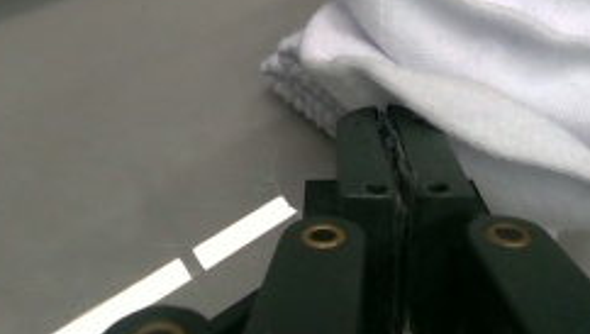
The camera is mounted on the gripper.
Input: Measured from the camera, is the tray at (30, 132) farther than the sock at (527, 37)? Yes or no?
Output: Yes
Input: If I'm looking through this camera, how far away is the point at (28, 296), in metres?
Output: 0.11
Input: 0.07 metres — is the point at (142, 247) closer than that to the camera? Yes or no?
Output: No
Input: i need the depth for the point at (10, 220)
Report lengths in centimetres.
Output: 12
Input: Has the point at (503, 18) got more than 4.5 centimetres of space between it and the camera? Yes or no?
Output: Yes
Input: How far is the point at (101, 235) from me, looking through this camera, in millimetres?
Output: 116
